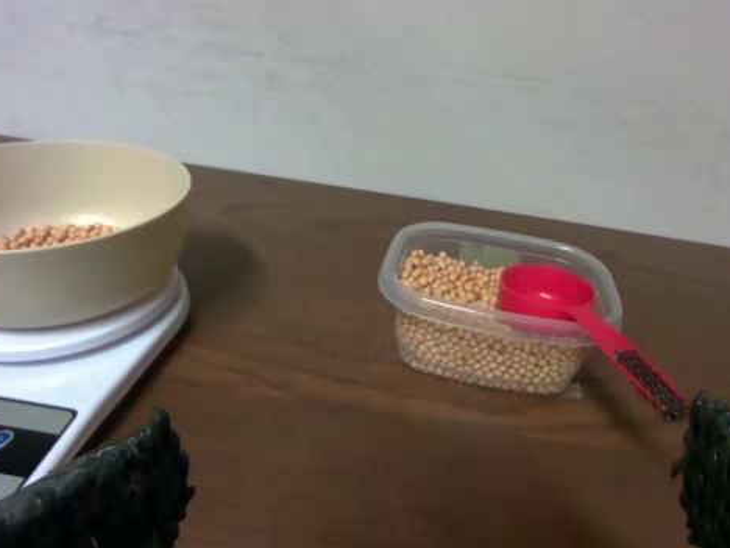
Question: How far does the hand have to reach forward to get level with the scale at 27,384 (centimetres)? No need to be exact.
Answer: 15

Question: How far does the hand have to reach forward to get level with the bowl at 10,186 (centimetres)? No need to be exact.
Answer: 27

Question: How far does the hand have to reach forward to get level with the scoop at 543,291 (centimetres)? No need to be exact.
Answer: 25

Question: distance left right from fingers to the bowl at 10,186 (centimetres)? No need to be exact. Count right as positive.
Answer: -29

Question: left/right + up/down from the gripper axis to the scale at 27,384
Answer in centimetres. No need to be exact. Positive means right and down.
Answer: (-22, 10)

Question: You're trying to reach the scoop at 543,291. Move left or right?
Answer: right

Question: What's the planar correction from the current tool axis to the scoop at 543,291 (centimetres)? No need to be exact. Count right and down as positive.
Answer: (8, 8)

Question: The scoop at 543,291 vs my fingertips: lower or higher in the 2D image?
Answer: higher

